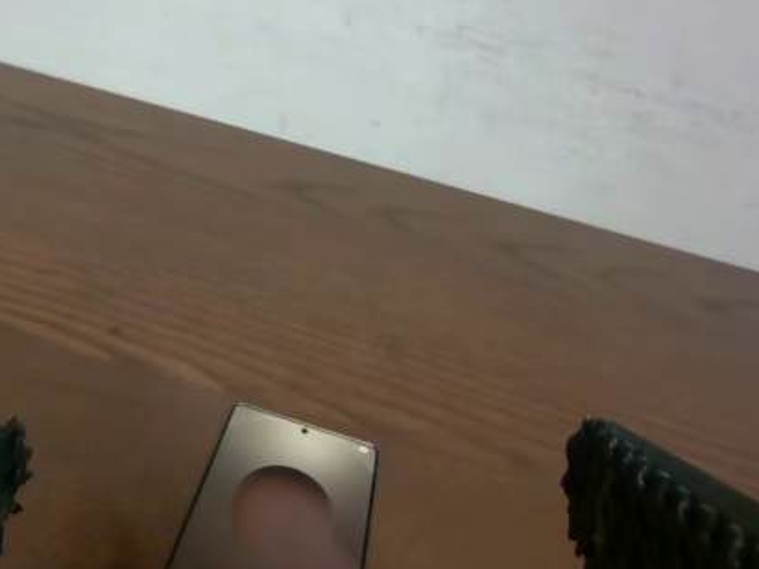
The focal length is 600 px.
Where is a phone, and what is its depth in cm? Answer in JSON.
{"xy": [277, 520], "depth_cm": 25.8}
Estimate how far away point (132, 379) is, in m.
0.309
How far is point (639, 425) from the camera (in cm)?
37.4
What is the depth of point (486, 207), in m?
0.596
